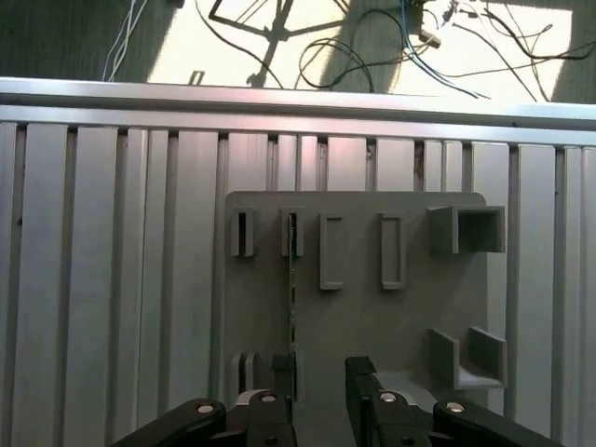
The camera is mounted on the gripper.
Q: The grey holder block @ (480, 368) — how wide is it in reality?
A: about 5.4 cm
Q: So how far away from us is the grey holder block @ (480, 368) in this picture?
A: about 27.1 cm
